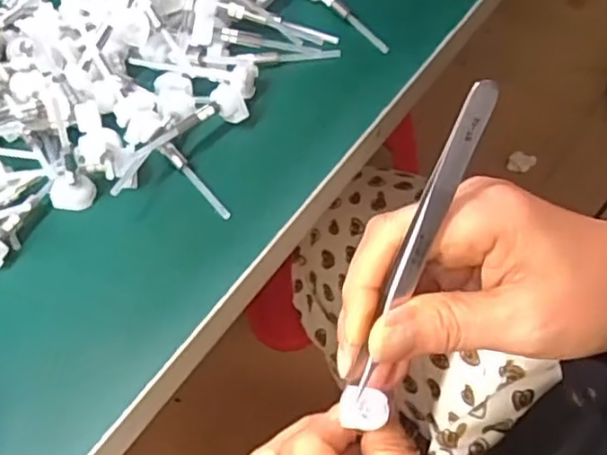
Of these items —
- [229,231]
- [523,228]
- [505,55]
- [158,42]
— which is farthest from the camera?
[505,55]

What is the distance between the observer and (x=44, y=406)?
272mm

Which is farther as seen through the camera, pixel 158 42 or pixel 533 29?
pixel 533 29

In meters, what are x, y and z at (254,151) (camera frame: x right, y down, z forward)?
(-0.023, -0.036, 0.318)

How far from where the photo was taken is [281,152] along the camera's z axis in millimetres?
317

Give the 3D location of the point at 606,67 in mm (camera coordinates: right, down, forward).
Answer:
(583, -309, 1285)

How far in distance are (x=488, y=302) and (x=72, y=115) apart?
211mm

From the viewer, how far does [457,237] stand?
9.52 inches

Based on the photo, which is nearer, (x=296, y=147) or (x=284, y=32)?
(x=296, y=147)

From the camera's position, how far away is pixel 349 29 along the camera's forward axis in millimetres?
356

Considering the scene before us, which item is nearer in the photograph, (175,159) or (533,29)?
(175,159)

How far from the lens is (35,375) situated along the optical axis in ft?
0.911

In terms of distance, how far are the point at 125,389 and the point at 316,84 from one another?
17.4 centimetres

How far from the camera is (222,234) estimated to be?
297mm

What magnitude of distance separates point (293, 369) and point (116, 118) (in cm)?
59.2

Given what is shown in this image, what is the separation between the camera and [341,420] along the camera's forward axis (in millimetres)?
270

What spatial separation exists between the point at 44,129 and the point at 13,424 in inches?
5.30

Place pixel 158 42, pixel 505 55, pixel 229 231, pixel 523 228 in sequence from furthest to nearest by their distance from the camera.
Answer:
pixel 505 55 > pixel 158 42 > pixel 229 231 > pixel 523 228

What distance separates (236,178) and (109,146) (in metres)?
0.062

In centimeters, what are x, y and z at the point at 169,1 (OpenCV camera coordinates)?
(-7.0, -11.7, 34.4)

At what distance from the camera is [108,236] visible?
12.00 inches

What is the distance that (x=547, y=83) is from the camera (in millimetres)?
1265

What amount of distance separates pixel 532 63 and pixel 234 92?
3.511 ft
